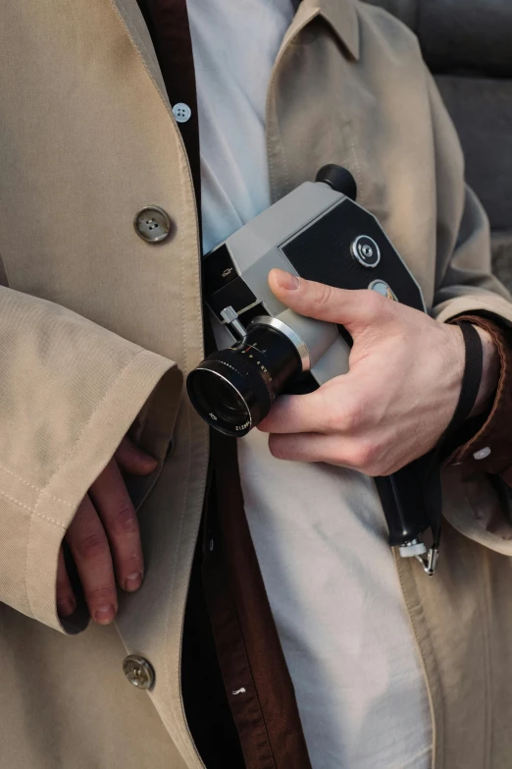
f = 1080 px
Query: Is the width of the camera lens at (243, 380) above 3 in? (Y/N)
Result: N.
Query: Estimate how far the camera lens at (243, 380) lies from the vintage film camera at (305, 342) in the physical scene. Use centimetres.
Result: 6 cm.
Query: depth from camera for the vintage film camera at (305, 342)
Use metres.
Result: 0.59 m.
